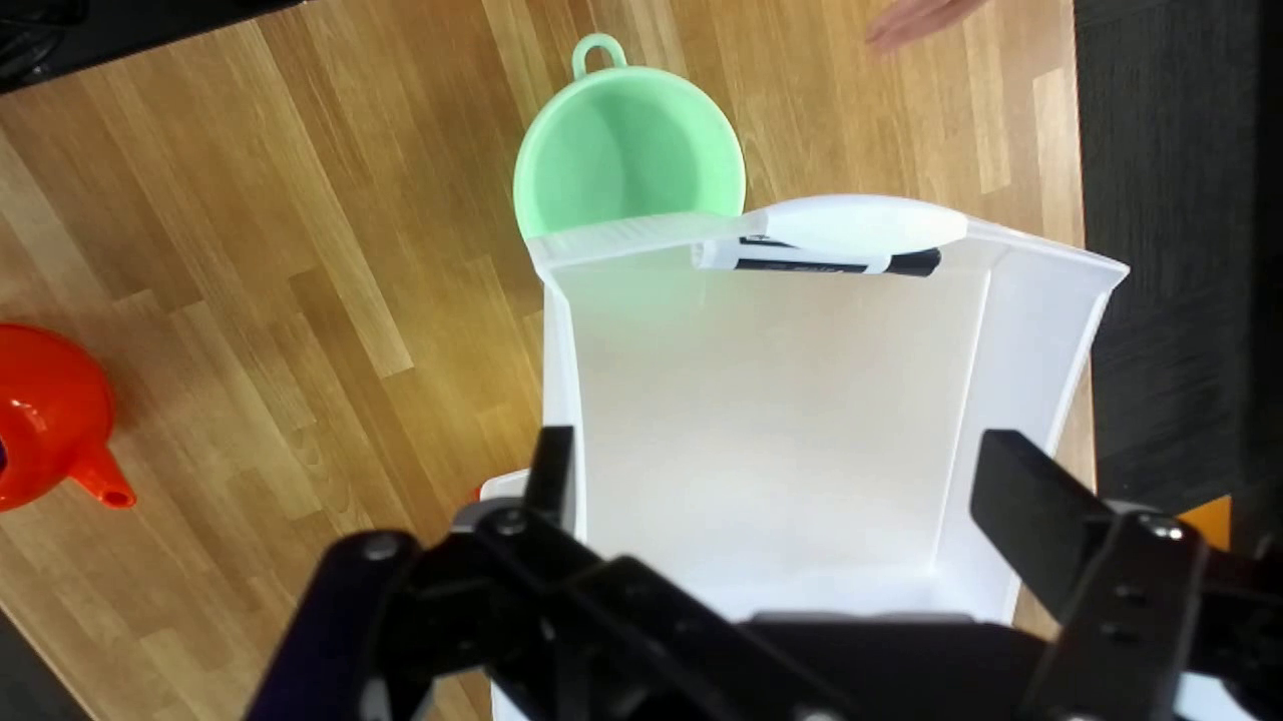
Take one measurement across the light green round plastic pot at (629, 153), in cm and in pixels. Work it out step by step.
True size: about 13.0 cm
Edges: (524, 139), (726, 117)
Apparent size = sqrt((726 - 524)^2 + (139 - 117)^2) = 203 px
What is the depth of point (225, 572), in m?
0.570
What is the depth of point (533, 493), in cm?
12.7
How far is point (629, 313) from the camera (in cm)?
33.7
